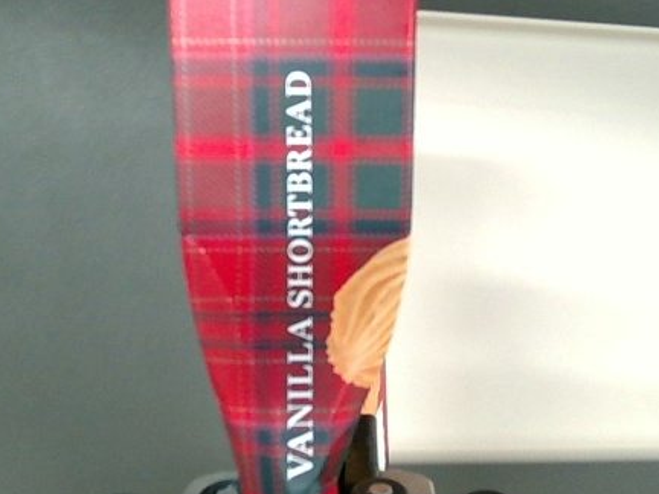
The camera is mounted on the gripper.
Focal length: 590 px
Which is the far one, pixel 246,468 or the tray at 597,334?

the tray at 597,334

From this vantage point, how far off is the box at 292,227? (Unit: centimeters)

9.3 cm

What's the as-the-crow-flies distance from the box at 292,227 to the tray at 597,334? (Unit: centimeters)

33.0 cm

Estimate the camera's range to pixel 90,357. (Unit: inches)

14.2 in

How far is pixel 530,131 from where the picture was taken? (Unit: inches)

13.8 in

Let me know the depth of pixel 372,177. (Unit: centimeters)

9.3 cm

